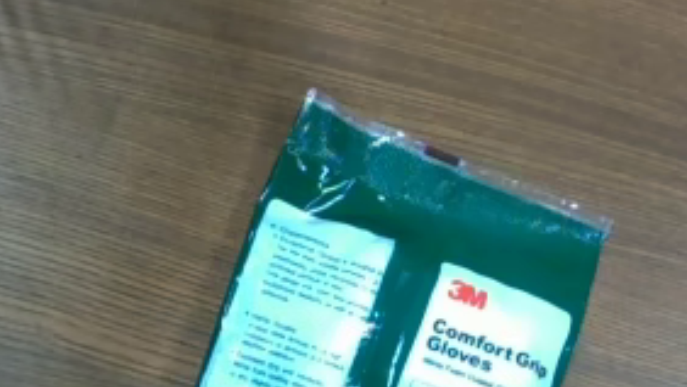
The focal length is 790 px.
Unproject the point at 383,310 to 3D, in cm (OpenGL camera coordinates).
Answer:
(1.5, -4.4, -29.9)

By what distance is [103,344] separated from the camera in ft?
0.955

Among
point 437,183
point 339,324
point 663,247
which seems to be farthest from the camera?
point 663,247

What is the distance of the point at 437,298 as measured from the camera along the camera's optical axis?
30.3cm

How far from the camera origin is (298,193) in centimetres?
30.2

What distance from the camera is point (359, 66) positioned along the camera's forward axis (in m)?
0.328

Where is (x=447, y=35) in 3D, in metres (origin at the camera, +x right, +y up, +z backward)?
(0.043, 0.066, -0.338)

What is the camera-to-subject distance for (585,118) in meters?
0.345

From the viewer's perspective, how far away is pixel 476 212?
31.5cm

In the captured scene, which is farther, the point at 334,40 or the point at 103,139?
the point at 334,40

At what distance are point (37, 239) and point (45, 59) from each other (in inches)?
2.78

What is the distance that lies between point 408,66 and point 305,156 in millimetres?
62

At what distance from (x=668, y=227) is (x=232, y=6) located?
0.674 ft

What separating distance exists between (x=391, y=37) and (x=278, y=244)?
3.98 inches

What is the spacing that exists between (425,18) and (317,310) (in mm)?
132

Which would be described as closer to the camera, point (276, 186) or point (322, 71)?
point (276, 186)

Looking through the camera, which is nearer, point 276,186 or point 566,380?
point 276,186

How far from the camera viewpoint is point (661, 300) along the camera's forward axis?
1.112 ft

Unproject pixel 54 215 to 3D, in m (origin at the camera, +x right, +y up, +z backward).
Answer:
(-0.110, -0.008, -0.295)

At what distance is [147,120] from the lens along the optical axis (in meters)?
0.307

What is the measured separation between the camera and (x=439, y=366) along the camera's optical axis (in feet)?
0.991

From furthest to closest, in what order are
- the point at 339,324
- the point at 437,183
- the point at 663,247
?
the point at 663,247, the point at 437,183, the point at 339,324
